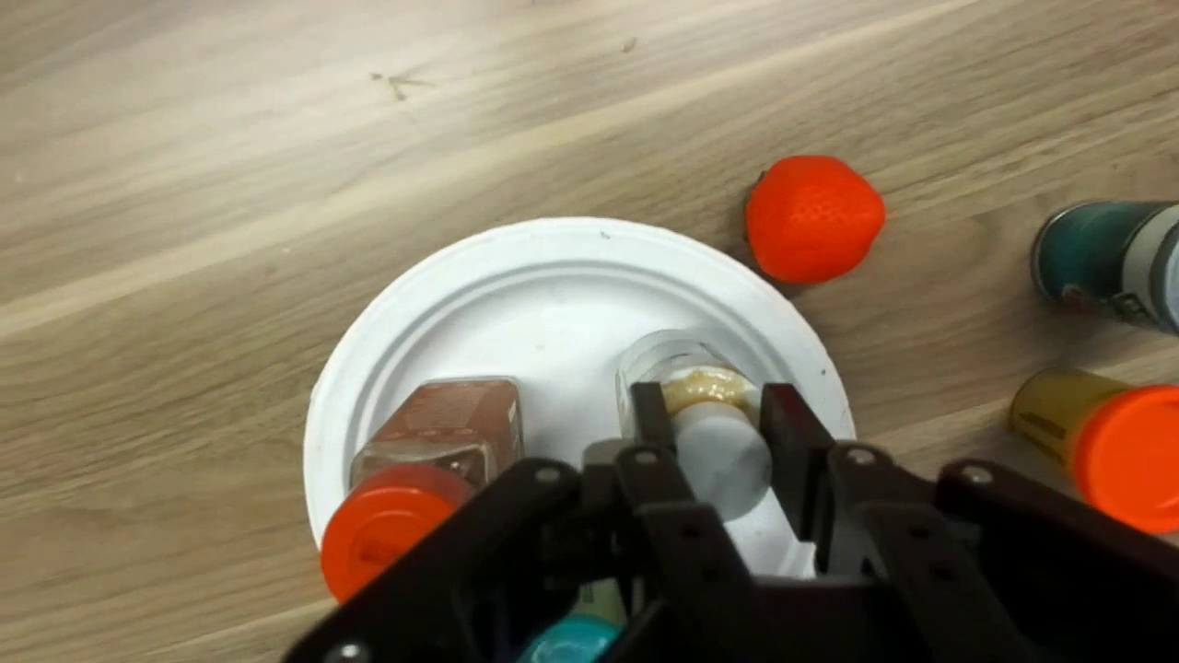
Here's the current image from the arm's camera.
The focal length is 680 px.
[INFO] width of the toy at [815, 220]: 4.4 cm
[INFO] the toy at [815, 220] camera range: 22.2 cm
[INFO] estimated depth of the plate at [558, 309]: 26.9 cm
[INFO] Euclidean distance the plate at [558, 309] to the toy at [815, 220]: 10.3 cm
